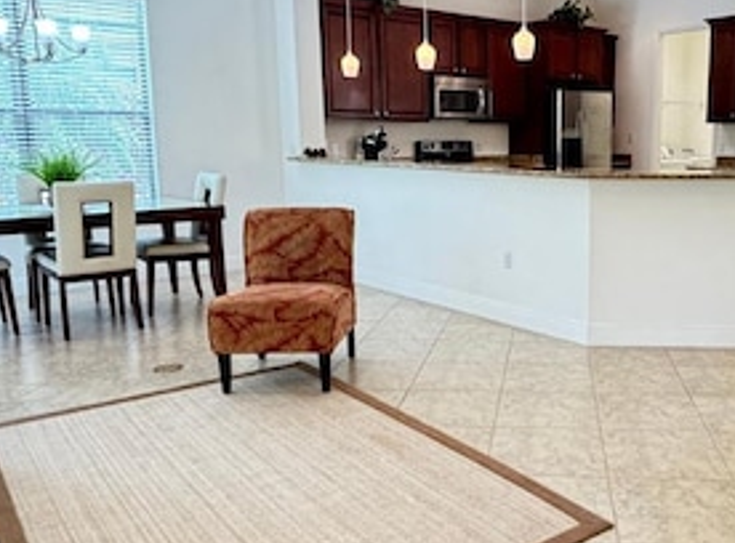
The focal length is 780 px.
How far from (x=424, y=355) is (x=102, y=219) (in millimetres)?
2178

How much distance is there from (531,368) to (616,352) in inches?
23.9

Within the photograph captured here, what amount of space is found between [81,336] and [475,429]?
2939 millimetres

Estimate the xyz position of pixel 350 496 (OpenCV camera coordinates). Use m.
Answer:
(-0.05, 0.79, 2.67)

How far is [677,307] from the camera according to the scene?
14.5ft

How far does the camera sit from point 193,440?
128 inches

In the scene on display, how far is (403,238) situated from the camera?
602cm

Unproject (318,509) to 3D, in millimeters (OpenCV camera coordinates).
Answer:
(-155, 806, 2582)

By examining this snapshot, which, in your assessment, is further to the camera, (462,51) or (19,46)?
(462,51)

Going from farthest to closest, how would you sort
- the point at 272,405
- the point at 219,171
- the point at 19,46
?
1. the point at 219,171
2. the point at 19,46
3. the point at 272,405

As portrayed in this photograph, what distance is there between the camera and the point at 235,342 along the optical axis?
3782mm

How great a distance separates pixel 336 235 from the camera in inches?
169

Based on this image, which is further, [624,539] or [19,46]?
[19,46]

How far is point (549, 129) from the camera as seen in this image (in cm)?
855

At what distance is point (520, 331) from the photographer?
4844 millimetres

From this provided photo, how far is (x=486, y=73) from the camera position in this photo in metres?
8.27

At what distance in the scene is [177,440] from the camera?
10.7 ft

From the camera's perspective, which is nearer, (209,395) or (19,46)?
(209,395)

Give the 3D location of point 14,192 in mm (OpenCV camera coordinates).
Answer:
(-2685, -575, 6399)

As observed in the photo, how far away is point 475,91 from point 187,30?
2.93 meters

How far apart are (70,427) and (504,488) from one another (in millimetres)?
1951

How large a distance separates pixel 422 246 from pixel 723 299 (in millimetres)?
2235

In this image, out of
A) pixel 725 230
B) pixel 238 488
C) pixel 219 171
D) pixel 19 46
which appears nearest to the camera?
pixel 238 488
